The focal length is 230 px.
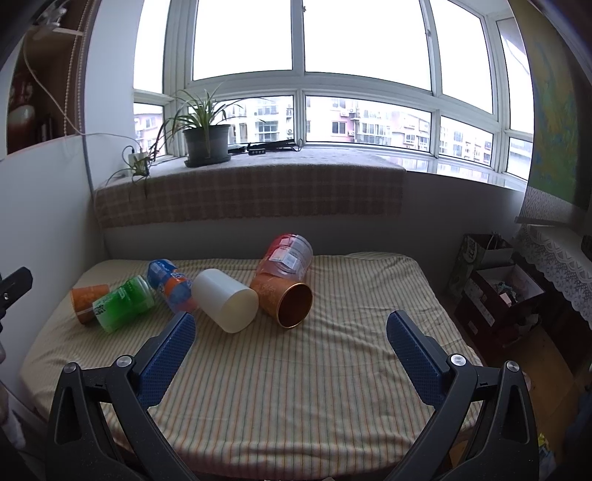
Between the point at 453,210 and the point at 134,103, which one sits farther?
the point at 134,103

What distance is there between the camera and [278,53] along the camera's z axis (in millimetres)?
921

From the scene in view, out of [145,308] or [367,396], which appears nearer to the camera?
[367,396]

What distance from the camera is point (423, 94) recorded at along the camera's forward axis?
100.3 cm

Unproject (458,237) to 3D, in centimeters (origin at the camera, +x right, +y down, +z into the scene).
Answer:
(56.7, -3.2, 62.3)

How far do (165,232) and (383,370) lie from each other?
0.616 m

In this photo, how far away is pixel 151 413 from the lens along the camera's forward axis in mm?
184

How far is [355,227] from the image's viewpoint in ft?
1.939

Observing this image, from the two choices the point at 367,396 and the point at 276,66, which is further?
the point at 276,66

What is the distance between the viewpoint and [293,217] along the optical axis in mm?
574

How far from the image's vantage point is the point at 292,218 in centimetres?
57.6

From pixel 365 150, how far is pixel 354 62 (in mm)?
567

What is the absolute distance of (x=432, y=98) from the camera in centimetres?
100.4

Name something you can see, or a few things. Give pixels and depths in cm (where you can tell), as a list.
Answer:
- clear red cup [287, 256]
- copper cup [285, 299]
- potted plant [205, 143]: 56.7 cm
- white cup [225, 300]: 29.0 cm
- checked windowsill [248, 192]: 54.2 cm

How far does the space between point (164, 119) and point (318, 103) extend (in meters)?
0.878

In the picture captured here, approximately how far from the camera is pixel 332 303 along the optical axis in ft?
1.239

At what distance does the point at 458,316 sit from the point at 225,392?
73.0cm

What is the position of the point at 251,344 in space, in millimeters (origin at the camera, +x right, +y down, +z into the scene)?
(-58, 141, 304)
